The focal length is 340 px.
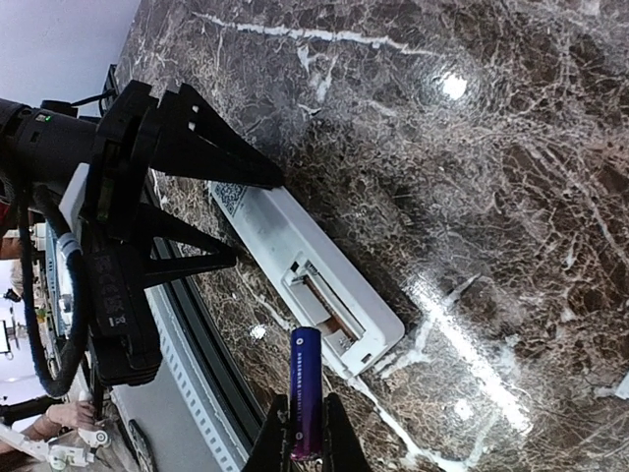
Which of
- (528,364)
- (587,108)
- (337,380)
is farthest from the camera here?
(337,380)

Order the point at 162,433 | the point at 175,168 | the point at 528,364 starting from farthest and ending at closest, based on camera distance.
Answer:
the point at 162,433 → the point at 175,168 → the point at 528,364

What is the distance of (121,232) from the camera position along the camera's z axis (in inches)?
6.06

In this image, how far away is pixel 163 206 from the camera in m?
0.322

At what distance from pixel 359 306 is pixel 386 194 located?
0.172ft

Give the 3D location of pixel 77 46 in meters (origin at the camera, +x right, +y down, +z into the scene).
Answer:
(-0.416, -0.346, 0.448)

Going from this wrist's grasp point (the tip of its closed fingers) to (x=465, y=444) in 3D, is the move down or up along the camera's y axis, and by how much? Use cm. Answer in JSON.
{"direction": "down", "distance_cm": 4.5}

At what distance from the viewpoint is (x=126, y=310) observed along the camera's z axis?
0.106 meters

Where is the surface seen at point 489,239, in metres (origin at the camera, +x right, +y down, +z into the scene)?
(0.073, 0.001, 0.120)

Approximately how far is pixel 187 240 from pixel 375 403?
0.158m

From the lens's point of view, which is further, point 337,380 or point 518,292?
point 337,380

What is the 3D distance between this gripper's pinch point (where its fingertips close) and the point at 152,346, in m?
0.056

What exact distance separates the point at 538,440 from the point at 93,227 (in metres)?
0.227

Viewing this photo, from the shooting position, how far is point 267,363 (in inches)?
8.57

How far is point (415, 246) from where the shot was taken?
0.470ft

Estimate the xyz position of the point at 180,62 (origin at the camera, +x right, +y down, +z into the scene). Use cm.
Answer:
(-12.8, -17.8, 29.7)

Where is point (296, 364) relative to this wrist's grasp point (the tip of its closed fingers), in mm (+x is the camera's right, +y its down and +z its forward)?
(-3, -13, 5)

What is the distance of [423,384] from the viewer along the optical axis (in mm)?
141

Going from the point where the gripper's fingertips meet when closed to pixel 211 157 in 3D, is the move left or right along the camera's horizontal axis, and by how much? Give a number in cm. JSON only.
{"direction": "left", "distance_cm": 4.3}

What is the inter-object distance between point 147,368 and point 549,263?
0.152 metres

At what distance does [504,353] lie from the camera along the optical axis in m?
0.115

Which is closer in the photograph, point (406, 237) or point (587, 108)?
point (587, 108)

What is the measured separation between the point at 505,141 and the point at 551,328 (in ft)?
0.247

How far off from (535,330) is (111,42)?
0.704 meters

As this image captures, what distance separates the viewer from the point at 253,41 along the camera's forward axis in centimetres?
21.5

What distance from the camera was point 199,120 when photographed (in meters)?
0.174

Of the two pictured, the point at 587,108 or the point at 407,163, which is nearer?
the point at 587,108
